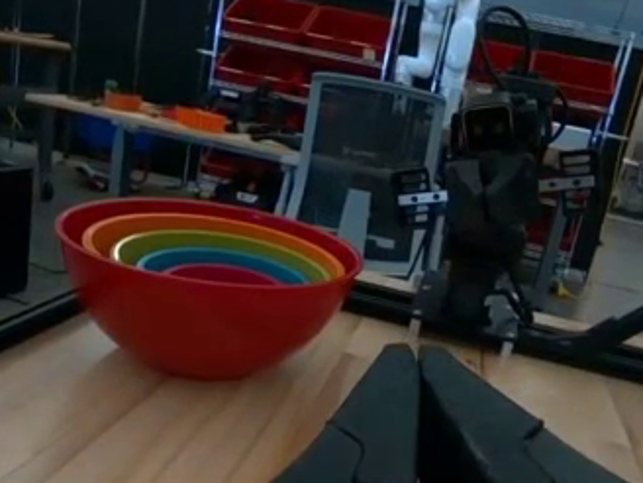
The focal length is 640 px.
[INFO] range to pixel column 498, row 421: 7 cm
[INFO] pixel column 44, row 32 z-depth: 400 cm
[INFO] pixel column 44, row 32 distance from pixel column 549, row 273: 329 cm
[INFO] depth to pixel column 296, row 83: 357 cm
[INFO] pixel column 549, row 273 camera range: 331 cm
[INFO] estimated 3D distance, pixel column 53, row 20 to pixel column 498, row 421: 445 cm
[INFO] distance from camera to pixel column 53, row 20: 399 cm
